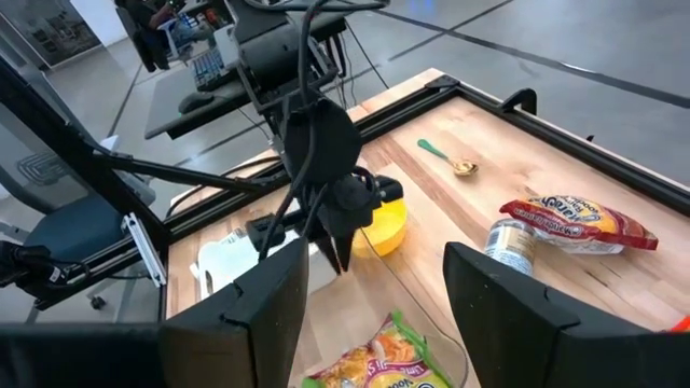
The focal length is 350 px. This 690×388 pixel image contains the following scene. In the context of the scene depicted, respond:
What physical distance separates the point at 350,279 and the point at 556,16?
3.209 meters

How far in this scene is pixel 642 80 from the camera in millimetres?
1940

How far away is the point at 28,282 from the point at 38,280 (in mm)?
14

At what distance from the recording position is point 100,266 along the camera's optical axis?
75.2cm

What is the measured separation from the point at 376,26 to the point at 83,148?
389.5 cm

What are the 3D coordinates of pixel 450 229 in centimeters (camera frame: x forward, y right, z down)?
(54.1, 16.2, 5.2)

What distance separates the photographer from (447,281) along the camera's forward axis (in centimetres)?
10.2

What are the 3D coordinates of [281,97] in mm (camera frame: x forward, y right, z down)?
(321, -58, -90)

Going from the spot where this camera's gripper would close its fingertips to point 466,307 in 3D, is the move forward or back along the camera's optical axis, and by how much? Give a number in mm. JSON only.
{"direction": "back", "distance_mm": 20}

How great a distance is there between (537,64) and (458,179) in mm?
2265

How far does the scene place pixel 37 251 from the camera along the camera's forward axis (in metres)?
0.686

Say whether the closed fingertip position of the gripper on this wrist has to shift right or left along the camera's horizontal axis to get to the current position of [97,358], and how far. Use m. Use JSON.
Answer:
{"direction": "left", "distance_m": 0.035}

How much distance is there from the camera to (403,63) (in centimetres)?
303.2

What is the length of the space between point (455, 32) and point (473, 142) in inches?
115.93

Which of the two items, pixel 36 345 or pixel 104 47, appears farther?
pixel 104 47

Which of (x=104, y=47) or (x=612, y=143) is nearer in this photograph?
(x=612, y=143)

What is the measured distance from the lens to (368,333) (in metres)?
0.462

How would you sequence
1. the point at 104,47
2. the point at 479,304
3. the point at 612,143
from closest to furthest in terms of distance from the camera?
the point at 479,304, the point at 612,143, the point at 104,47

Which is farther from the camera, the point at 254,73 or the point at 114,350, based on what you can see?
the point at 254,73

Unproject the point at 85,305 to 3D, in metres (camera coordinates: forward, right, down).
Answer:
(1.987, -1.491, 0.633)

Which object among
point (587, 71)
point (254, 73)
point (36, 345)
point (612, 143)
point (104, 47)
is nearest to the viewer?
point (36, 345)

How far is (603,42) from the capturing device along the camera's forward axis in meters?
2.324

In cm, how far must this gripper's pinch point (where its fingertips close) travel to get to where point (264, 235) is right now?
26.8

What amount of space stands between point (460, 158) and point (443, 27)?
3.158 m

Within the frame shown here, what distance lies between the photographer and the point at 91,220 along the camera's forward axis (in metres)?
1.614

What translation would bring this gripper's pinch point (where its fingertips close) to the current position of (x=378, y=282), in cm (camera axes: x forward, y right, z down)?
(40.4, 3.9, 11.0)

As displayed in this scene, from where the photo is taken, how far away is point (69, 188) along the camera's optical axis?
1.818 meters
